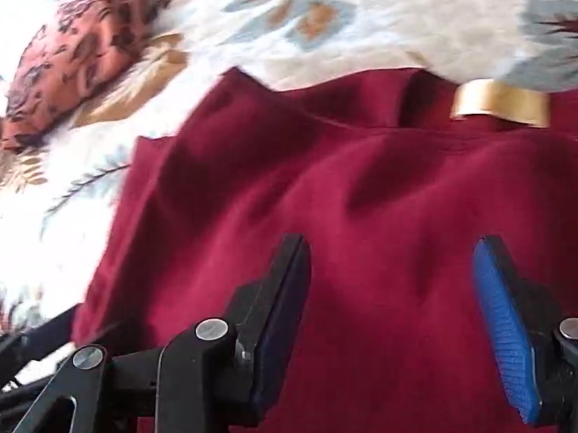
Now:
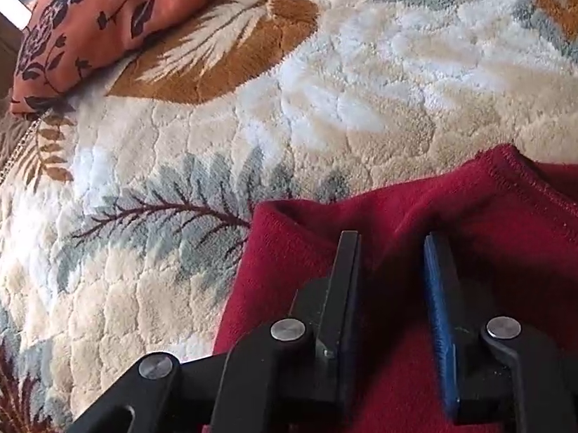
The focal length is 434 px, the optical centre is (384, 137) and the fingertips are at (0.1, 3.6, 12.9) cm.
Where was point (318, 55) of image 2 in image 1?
[185, 78]
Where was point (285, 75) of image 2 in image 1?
[169, 91]
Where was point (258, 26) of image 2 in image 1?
[158, 70]
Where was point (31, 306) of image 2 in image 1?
[19, 261]
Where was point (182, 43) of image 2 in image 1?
[116, 89]
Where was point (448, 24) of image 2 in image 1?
[251, 48]
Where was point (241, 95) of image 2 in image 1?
[147, 107]
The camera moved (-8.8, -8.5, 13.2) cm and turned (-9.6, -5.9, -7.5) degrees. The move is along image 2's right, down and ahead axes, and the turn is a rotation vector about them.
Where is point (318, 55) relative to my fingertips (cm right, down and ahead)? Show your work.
Match in image 1: (185, 78)
Lens distortion: too large to triangulate
Depth ≈ 20.3 cm
Right of the camera = (x - centre x) × depth / focal length = (318 - 384) × 20.3 / 434 = -3.1 cm
Down from the camera = (y - centre y) × depth / focal length = (55 - 137) × 20.3 / 434 = -3.8 cm
Offset = (right, down, depth) - fingertips = (-3.1, -3.8, 20.3) - (0.1, 3.6, 12.9) = (-3.2, -7.4, 7.4) cm
Between the fingers? no
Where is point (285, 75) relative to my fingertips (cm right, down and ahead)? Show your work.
Match in image 1: (169, 91)
Lens distortion: too large to triangulate
Depth ≈ 20.5 cm
Right of the camera = (x - centre x) × depth / focal length = (285 - 384) × 20.5 / 434 = -4.7 cm
Down from the camera = (y - centre y) × depth / focal length = (75 - 137) × 20.5 / 434 = -2.9 cm
Offset = (right, down, depth) - fingertips = (-4.7, -2.9, 20.5) - (0.1, 3.6, 12.9) = (-4.8, -6.5, 7.6) cm
Between the fingers? no
